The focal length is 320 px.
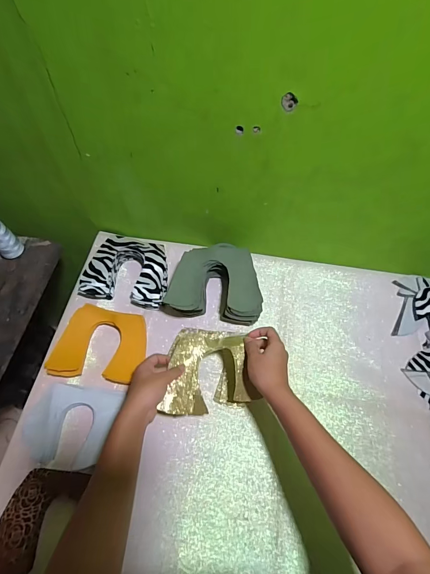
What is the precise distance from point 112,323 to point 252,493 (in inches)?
14.52

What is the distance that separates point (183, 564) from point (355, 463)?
0.294 m

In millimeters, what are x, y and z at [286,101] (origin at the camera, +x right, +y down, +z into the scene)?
(93, -241, 423)

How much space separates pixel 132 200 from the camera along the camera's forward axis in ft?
2.091

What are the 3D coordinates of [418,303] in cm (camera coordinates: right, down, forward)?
(40.2, 3.3, 64.1)

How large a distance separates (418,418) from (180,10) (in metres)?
0.684

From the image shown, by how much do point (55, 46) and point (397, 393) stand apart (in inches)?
29.15

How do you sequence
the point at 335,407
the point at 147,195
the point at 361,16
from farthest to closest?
the point at 147,195
the point at 335,407
the point at 361,16

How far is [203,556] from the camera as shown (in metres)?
0.465

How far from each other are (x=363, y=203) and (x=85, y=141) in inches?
19.04

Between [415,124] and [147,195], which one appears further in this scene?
[147,195]

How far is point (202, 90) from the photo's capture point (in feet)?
1.423

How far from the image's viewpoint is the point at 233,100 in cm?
43.7

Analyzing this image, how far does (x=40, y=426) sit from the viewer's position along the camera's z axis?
0.521 m

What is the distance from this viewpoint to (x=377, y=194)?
1.778 ft

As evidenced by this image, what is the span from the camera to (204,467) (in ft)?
1.703

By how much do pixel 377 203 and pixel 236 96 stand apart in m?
0.302

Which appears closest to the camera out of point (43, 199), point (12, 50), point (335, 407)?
point (12, 50)

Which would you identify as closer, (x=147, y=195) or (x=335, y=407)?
(x=335, y=407)

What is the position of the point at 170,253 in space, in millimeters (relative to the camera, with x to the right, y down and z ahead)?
(-99, -76, 727)

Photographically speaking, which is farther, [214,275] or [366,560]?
[214,275]

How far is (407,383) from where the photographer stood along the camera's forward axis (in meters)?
0.583

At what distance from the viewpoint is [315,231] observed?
629mm
